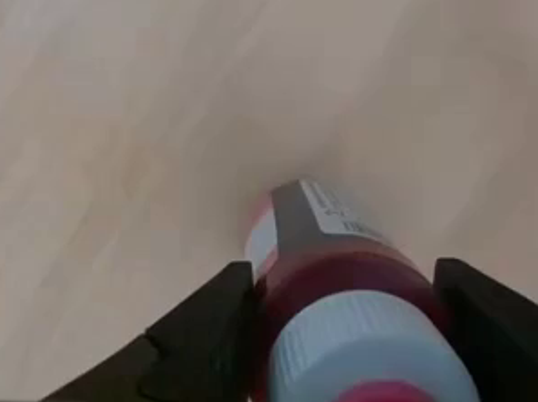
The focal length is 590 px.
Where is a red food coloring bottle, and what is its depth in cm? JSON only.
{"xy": [348, 326], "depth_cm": 7.5}
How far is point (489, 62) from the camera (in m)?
0.17
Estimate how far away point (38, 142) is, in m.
0.16
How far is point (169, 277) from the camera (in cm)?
17.5
